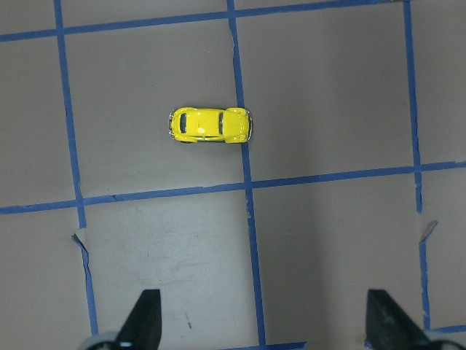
The yellow beetle car left of the gripper? (yes/no) yes
Approach-axis distance from fingertips to the yellow beetle car, please. I need it in cm. Don't use digits. thirty centimetres
From what the wrist cam shows, up or down to be dead-on the yellow beetle car? up
